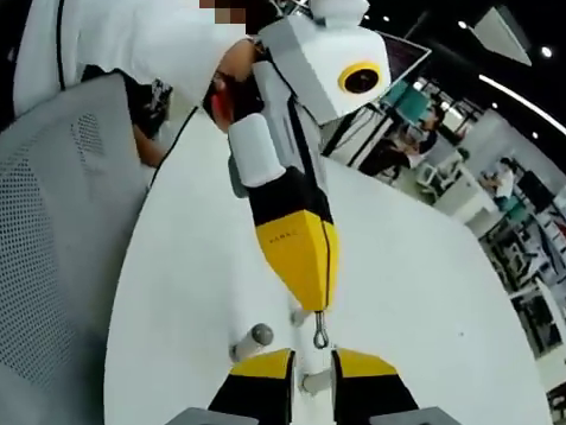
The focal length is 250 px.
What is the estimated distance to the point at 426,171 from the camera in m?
2.300

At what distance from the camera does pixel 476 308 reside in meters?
0.471

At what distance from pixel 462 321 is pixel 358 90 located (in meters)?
0.529

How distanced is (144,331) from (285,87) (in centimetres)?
23.2

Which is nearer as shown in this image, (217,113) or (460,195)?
(217,113)

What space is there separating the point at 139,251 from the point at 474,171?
19.443 feet

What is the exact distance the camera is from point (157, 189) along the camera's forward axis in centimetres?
32.6

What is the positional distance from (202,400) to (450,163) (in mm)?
3311

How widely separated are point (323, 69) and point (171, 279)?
9.44 inches

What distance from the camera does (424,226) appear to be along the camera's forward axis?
641 mm

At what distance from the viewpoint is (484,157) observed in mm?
4064

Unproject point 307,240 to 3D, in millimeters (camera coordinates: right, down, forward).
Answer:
(10, 11, 102)

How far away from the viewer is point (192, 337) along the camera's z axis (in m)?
0.211

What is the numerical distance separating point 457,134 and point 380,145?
3.910 m

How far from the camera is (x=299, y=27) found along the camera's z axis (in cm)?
11.6

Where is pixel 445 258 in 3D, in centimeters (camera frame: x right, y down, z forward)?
(43.6, 11.4, 56.9)

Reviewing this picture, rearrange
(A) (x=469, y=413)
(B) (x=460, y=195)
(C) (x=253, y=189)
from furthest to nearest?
(B) (x=460, y=195)
(A) (x=469, y=413)
(C) (x=253, y=189)

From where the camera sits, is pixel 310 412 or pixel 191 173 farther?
pixel 191 173

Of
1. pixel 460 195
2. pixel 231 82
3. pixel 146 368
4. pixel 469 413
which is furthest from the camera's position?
pixel 460 195

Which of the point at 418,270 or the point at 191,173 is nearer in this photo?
the point at 191,173

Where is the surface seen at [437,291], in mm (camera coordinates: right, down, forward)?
(324, 160, 440)

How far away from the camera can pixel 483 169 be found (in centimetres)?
408.9

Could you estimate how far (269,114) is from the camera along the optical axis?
109 millimetres
